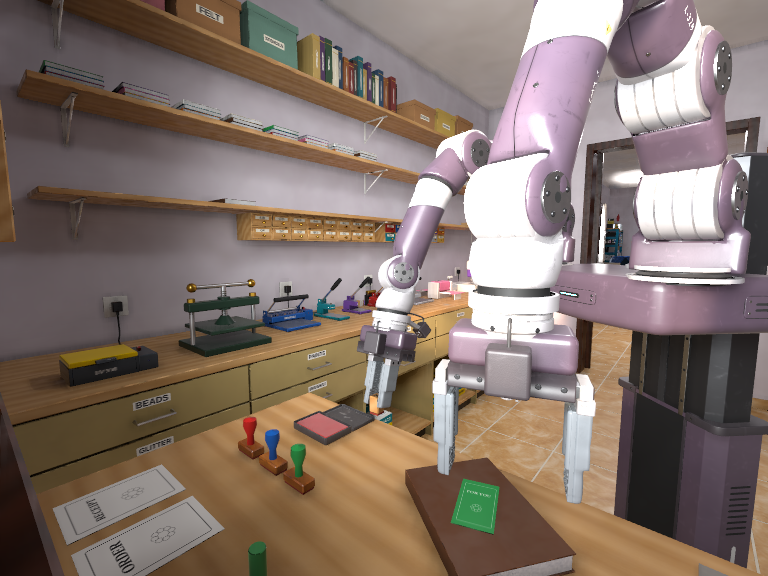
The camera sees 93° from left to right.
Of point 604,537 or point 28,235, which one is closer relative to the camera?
point 604,537

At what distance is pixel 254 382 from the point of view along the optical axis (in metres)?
1.355

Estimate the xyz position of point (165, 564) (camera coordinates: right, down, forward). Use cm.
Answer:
(-27.1, 34.2, 45.5)

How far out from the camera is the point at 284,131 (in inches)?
70.61

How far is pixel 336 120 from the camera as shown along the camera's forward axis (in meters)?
2.331

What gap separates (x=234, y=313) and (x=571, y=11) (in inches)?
74.64

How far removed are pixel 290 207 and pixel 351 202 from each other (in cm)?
49.8

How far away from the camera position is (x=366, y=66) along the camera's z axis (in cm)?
224.9

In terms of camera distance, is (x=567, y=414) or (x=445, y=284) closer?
(x=567, y=414)

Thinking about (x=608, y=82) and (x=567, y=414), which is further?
(x=608, y=82)

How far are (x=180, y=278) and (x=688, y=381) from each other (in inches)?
71.81

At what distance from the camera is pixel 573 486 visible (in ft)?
0.935

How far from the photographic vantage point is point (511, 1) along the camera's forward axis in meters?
2.182

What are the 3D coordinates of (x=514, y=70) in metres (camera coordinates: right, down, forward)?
(1.077, -1.795, 3.034)

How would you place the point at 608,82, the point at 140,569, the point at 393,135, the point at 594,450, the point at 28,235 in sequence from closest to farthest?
the point at 140,569, the point at 28,235, the point at 594,450, the point at 393,135, the point at 608,82

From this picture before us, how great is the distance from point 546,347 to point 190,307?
135.8 cm

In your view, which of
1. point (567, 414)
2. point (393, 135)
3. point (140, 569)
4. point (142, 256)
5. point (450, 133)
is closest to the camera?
point (567, 414)

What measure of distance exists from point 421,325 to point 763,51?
12.042 feet

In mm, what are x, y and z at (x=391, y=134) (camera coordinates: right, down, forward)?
(56, -1146, 2744)

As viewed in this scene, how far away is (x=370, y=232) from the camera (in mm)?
2473

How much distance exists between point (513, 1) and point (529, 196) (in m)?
2.617

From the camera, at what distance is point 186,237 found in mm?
1700

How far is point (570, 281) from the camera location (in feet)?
2.059
